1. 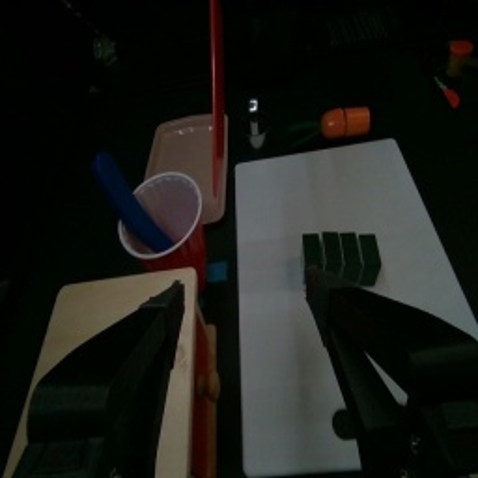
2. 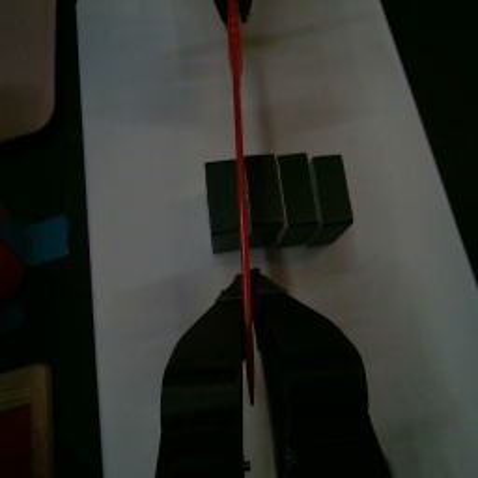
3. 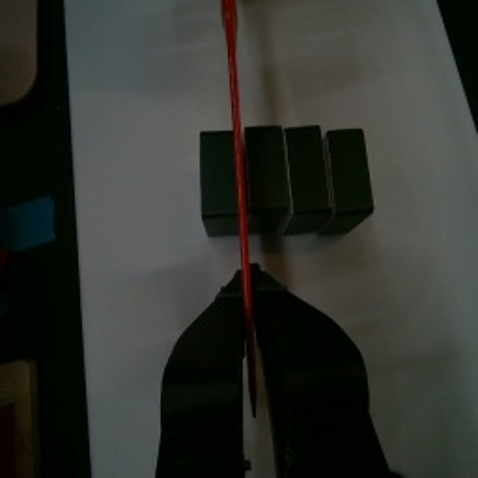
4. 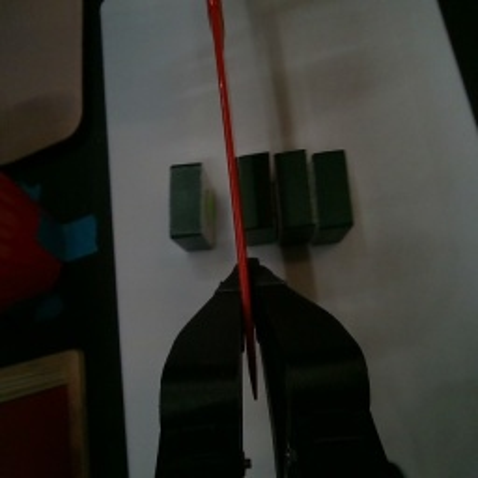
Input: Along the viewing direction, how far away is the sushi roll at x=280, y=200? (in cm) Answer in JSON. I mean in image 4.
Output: {"estimate_cm": 16.7}
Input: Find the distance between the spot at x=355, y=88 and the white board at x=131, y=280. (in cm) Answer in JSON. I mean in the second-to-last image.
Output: {"estimate_cm": 17.1}
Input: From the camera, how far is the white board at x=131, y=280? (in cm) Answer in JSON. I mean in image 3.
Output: {"estimate_cm": 17.5}
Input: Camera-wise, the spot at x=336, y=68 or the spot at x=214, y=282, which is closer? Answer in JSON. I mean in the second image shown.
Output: {"estimate": "spot at x=214, y=282"}
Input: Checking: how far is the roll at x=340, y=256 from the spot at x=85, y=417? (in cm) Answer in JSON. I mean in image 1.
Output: {"estimate_cm": 31.0}
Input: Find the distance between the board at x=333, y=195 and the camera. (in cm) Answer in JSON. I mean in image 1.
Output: {"estimate_cm": 42.9}
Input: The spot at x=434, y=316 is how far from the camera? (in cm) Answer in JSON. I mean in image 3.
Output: {"estimate_cm": 17.2}
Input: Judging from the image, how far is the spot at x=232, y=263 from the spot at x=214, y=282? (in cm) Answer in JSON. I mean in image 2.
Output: {"estimate_cm": 1.6}
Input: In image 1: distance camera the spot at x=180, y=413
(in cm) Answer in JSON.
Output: {"estimate_cm": 22.1}
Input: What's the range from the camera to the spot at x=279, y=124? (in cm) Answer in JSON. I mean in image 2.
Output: {"estimate_cm": 22.6}
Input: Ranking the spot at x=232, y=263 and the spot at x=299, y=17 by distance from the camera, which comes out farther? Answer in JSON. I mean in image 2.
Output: {"estimate": "spot at x=299, y=17"}
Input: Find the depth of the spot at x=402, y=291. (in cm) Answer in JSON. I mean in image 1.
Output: {"estimate_cm": 34.7}
